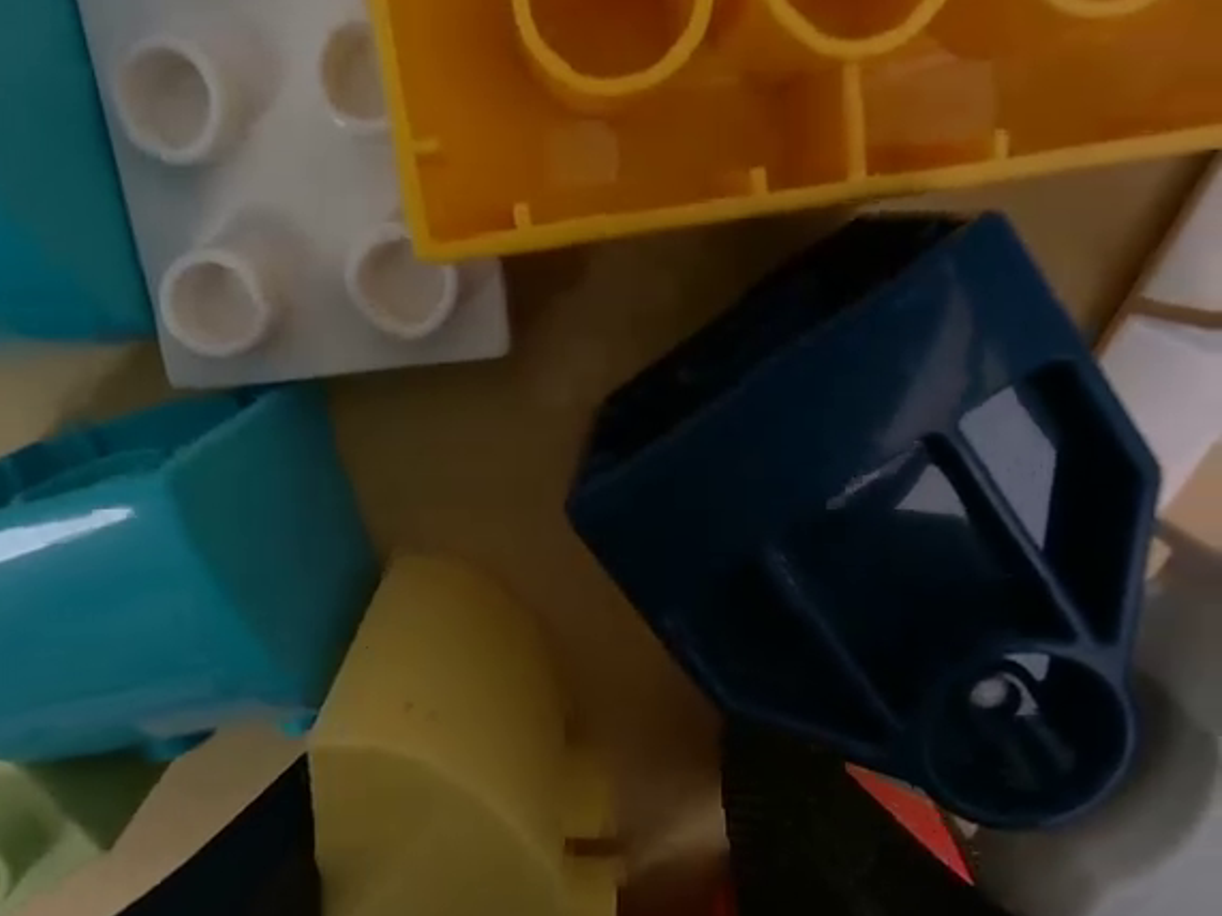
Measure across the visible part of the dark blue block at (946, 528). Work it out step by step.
Real size ≈ 3.1 cm
Endpoints: (717, 701), (1117, 400)
Size in the image = √((1117 - 717)² + (701 - 400)²) = 501 px
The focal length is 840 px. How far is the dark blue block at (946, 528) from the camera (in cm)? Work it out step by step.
Depth = focal length × real size / size in the image = 840 × 3.1 / 501 = 5.2 cm
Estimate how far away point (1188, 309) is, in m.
0.074
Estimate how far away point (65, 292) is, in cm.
6.6
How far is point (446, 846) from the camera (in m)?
0.062
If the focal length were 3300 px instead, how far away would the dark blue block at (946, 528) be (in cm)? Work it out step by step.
Depth = focal length × real size / size in the image = 3300 × 3.1 / 501 = 20.4 cm
